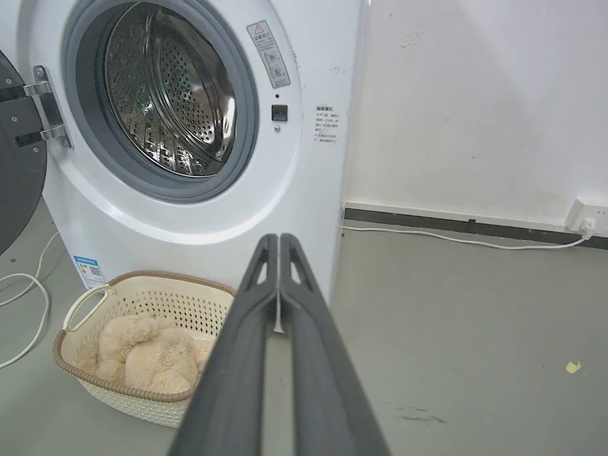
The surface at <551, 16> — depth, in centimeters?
72.1 cm
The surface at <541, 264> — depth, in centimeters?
93.6 cm
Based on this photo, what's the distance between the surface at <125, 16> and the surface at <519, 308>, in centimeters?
102.0 cm
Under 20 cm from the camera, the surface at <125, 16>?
no
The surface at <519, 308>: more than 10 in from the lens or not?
yes
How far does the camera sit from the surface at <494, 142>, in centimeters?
89.6 cm
